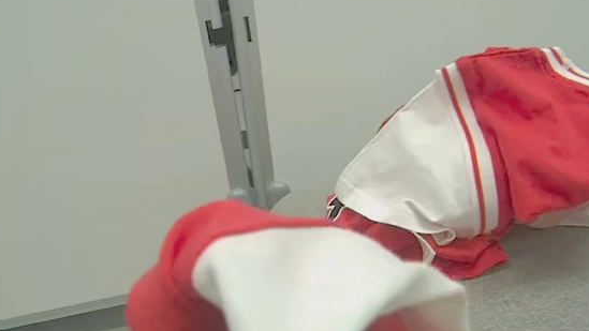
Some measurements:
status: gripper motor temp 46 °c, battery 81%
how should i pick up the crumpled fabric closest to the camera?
pinch a fold of it gently and lift slowly so it doesn't snag or drag the other fabric.
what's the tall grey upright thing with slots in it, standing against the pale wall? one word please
post
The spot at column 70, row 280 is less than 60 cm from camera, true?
No
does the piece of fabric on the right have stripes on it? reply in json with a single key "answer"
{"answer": "yes"}
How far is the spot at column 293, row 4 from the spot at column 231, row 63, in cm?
12.5
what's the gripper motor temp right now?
46 °c
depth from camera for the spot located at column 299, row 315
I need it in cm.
8.3
